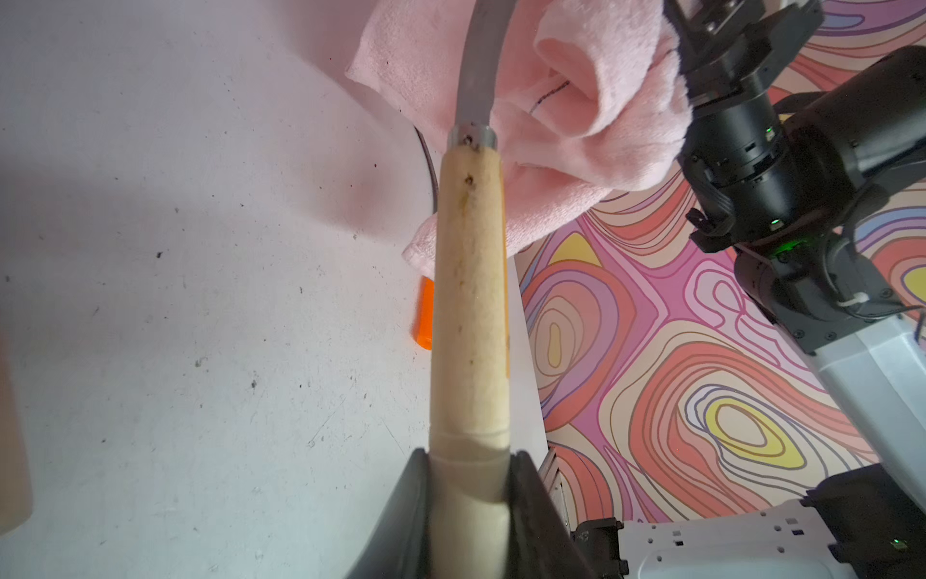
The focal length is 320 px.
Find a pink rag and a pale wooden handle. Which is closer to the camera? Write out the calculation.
Pink rag: pixel (593, 109), depth: about 17.4 cm
Pale wooden handle: pixel (470, 415), depth: about 7.7 cm
Comparison: 7.7 < 17.4
Answer: pale wooden handle
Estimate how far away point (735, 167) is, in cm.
21.8
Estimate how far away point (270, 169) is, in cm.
22.8
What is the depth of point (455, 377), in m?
0.079
